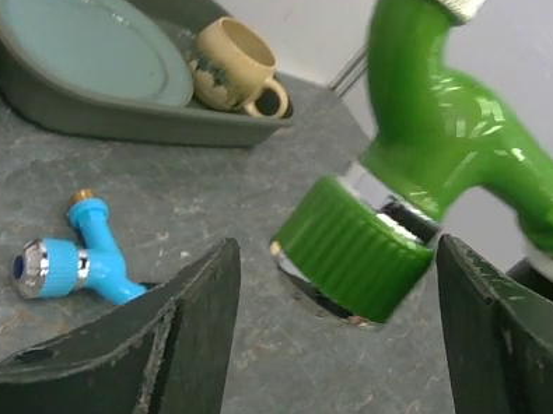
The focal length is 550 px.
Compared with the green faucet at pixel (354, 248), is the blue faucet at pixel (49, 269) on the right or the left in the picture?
left
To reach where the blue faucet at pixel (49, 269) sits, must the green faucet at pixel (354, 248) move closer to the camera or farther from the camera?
farther
